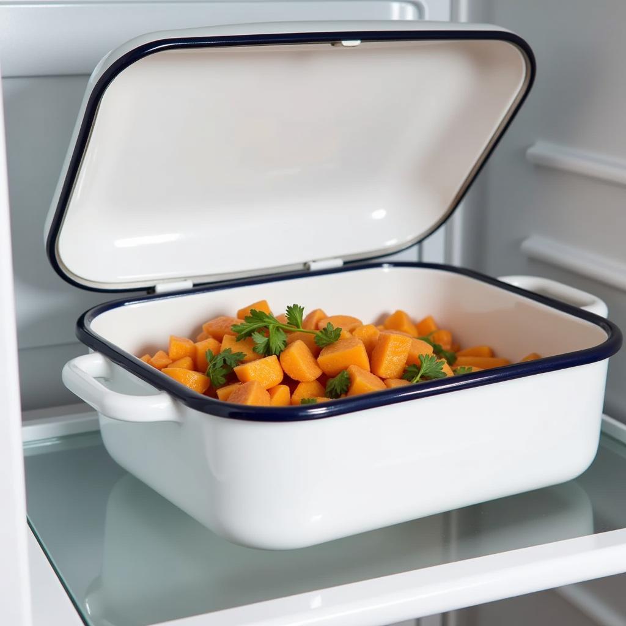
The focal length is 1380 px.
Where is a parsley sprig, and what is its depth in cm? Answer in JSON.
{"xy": [279, 331], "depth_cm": 75.1}
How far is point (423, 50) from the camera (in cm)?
79.2
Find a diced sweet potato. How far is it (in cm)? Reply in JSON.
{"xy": [343, 356], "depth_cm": 72.2}
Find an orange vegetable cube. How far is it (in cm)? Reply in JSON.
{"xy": [481, 362], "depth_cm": 81.2}
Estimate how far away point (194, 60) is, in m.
0.735
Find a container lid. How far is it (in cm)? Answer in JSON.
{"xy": [276, 146], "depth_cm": 81.0}
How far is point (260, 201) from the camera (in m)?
0.836
